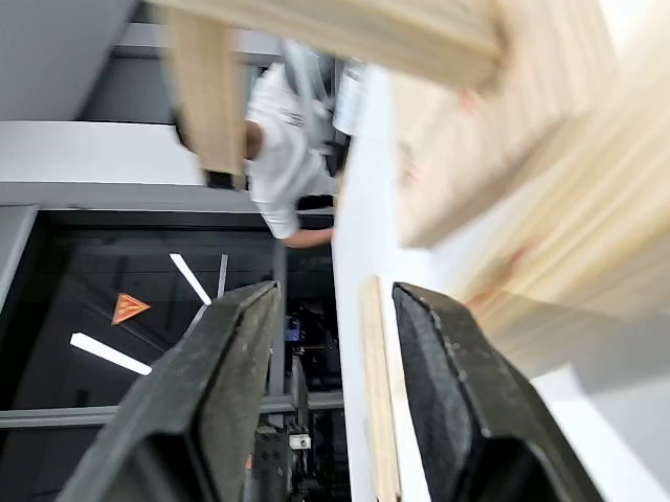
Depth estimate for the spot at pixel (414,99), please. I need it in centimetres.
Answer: 19.9 cm
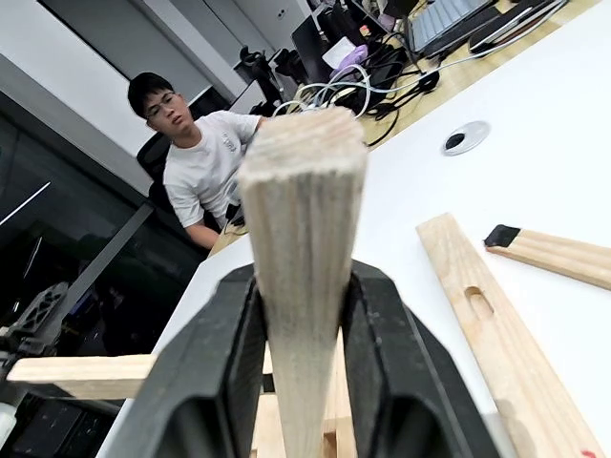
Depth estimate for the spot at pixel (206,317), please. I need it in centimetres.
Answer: 6.7 cm
